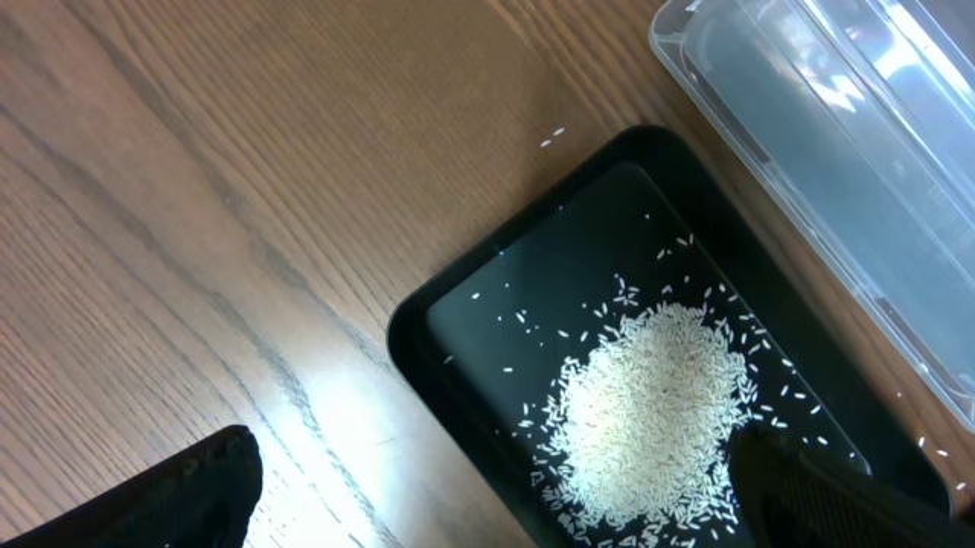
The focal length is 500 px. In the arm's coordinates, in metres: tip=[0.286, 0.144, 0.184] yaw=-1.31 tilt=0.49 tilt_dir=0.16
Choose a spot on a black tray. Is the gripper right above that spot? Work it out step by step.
Black tray: at (642, 198)
Spot straight below the gripper: (469, 344)
Offset right in the picture ≈ 0.101 m
Offset up in the picture ≈ 0.087 m
Picture right, in the arm's axes = (cos(yaw), sin(yaw)) = (cos(-1.31), sin(-1.31)) = (0.258, -0.966)
Picture up, in the arm's axes = (-sin(yaw), cos(yaw)) = (0.966, 0.258)
Move = offset right · picture right + offset up · picture up = 0.101 · (0.258, -0.966) + 0.087 · (0.966, 0.258) = (0.110, -0.075) m
New position = tip + move = (0.286, 0.144) + (0.110, -0.075) = (0.396, 0.069) m
Distance to move = √(0.110² + (-0.075)²) = 0.133 m
Lined up (within 0.02 m)? 0.133 ≥ 0.02, so no
